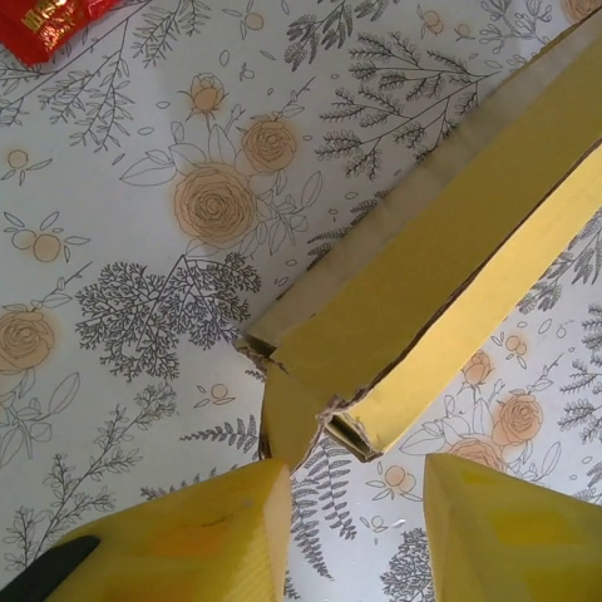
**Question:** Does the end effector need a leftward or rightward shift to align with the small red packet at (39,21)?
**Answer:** Left

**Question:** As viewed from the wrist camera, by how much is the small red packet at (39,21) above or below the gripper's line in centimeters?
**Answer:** Up 9.0 cm

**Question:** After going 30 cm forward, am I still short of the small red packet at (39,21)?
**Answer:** No

